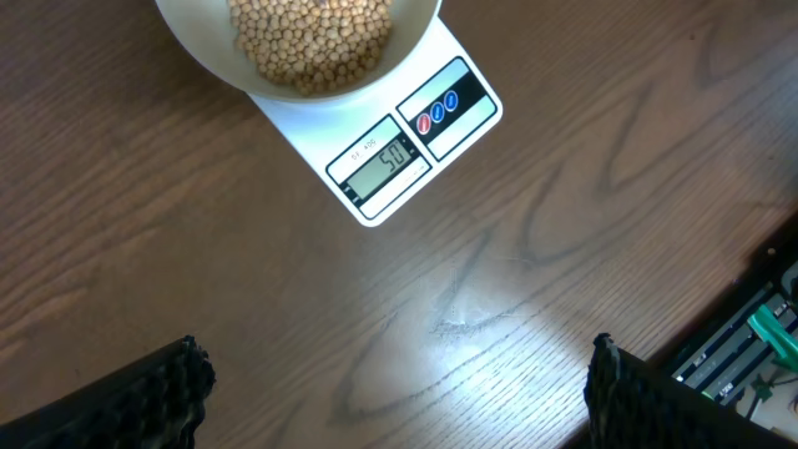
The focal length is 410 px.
[INFO] end effector approach offset of the bowl at pixel <203, 23>: 21.0 cm
[INFO] the small white rectangular scale at pixel <380, 139> offset from the gripper tips along pointing direction: 24.4 cm
[INFO] TCP correction for the bowl at pixel <203, 23>: Left: 12.4 cm; up: 7.5 cm
[INFO] lateral correction for the small white rectangular scale at pixel <380, 139>: Left
